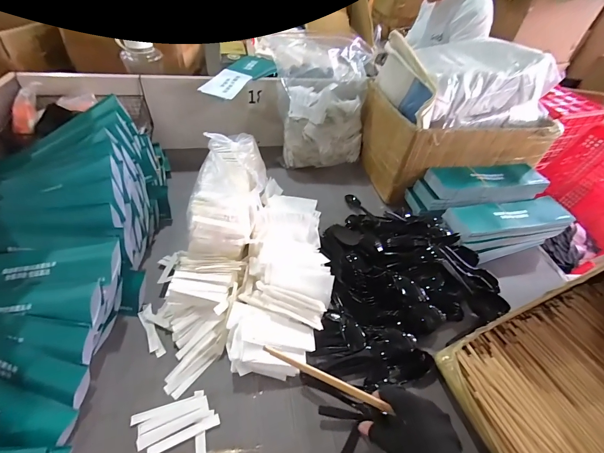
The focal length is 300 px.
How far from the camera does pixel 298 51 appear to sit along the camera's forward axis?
51.45 inches

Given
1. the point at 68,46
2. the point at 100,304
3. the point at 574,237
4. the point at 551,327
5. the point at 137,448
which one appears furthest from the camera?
the point at 574,237

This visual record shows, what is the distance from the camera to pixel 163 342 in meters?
0.477

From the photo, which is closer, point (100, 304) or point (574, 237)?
point (100, 304)

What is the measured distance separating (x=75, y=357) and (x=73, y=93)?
598 mm

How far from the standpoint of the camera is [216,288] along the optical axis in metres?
0.503

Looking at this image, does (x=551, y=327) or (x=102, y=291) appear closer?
(x=102, y=291)

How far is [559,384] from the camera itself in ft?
1.491

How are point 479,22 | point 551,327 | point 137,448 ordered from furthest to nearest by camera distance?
1. point 479,22
2. point 551,327
3. point 137,448

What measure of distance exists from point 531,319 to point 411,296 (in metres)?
0.206

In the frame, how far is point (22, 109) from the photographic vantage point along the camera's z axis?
623 mm

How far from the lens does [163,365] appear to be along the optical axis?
1.488ft

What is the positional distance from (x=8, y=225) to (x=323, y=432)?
60.7 cm

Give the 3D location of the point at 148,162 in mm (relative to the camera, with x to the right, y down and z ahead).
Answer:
(-323, -135, 622)

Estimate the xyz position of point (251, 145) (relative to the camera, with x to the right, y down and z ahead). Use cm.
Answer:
(-11.0, -17.7, 64.6)

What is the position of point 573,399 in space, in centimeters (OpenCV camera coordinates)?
(40.3, 25.7, 44.0)

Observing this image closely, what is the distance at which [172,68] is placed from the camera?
34.15 inches

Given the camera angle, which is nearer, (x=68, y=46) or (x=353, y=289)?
(x=353, y=289)

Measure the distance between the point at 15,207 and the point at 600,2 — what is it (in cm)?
234.1

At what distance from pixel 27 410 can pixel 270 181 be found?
57.9 centimetres

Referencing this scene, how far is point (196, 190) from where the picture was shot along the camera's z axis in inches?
23.68

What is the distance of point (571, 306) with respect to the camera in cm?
52.7

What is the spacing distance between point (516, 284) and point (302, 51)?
1199mm
